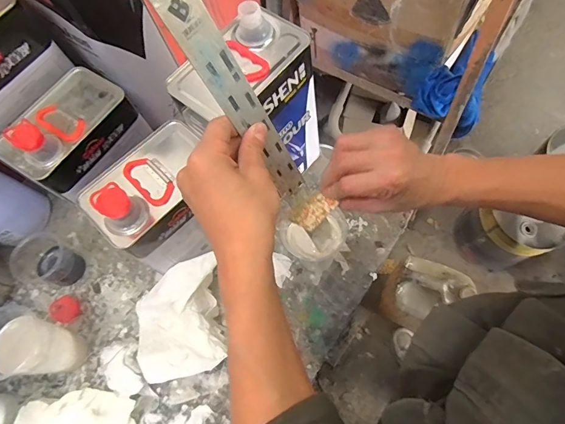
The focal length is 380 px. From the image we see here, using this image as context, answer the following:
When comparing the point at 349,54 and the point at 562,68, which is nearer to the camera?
the point at 349,54

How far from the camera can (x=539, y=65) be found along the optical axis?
166.8 centimetres

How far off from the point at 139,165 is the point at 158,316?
221 mm

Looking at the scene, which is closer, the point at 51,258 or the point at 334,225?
the point at 334,225

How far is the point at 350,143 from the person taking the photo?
0.355 m

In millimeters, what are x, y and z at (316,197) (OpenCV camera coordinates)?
(36, -15, 393)

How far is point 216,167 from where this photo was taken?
0.927 ft

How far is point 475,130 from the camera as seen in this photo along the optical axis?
154.9cm

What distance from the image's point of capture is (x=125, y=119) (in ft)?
1.910

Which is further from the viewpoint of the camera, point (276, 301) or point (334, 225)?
point (334, 225)

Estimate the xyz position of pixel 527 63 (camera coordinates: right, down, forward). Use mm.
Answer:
(1134, -686, 1661)

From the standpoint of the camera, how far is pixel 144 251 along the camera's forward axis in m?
0.497

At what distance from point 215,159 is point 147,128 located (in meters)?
0.391

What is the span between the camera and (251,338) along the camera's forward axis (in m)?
0.255

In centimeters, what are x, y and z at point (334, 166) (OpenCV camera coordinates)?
(5.1, -4.4, 36.4)

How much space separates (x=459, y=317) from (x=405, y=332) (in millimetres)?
976

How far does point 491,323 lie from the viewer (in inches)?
15.46

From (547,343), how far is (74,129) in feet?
1.956

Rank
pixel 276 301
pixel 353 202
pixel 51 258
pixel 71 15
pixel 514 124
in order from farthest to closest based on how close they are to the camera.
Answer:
pixel 514 124 > pixel 51 258 > pixel 71 15 > pixel 353 202 > pixel 276 301

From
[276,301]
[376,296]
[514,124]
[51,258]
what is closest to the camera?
[276,301]

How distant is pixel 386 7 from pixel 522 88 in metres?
1.308

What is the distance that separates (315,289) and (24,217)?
0.507 m

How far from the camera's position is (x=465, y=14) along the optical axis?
0.642m
